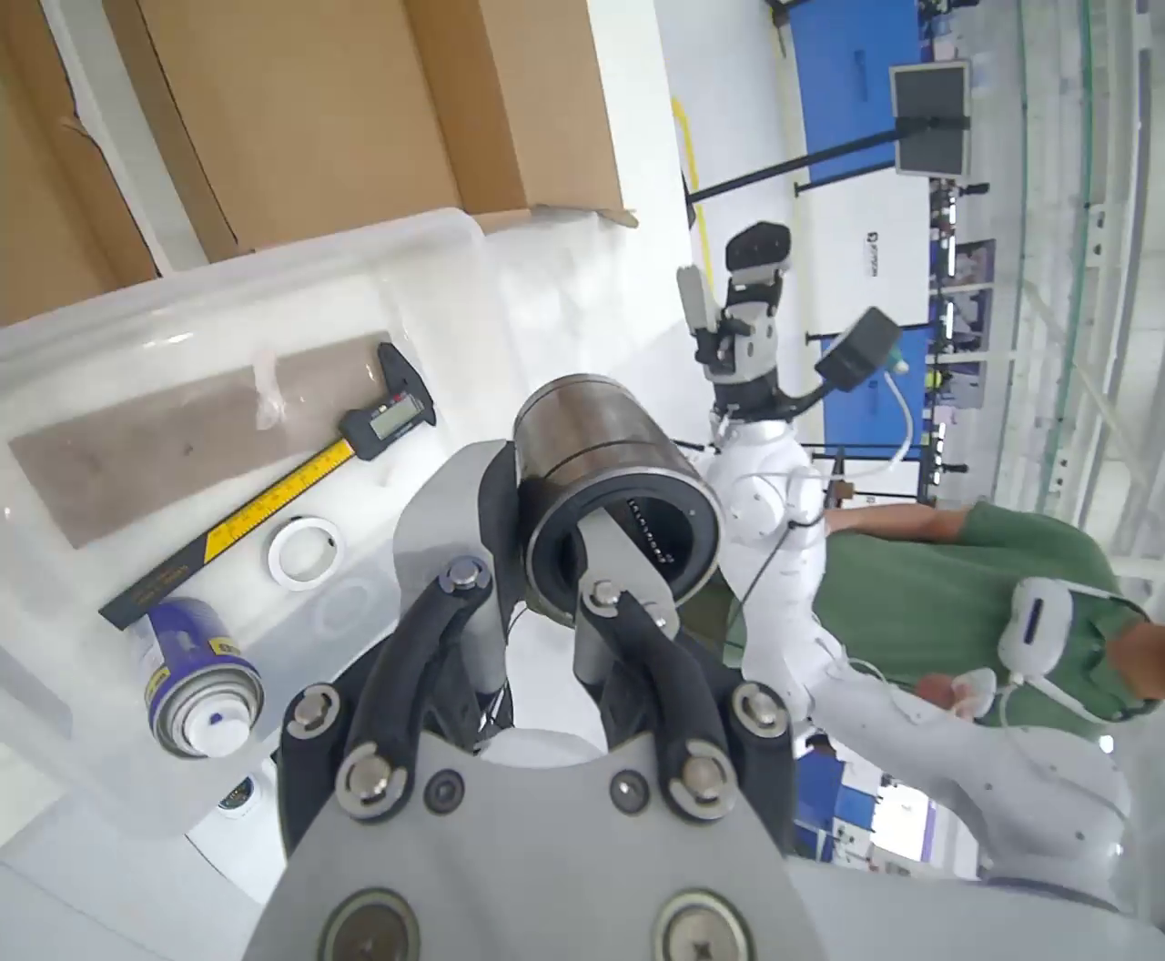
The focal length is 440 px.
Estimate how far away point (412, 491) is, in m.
0.355
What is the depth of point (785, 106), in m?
3.561
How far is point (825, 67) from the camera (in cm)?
323.3
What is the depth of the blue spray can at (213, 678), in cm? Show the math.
True size ≈ 4.3 cm
Edges: (151, 678), (259, 678)
Size in the image = 259 - 151 = 108 px
Distance from the camera = focal length · true size / size in the image = 440 · 4.3 / 108 = 17.5 cm
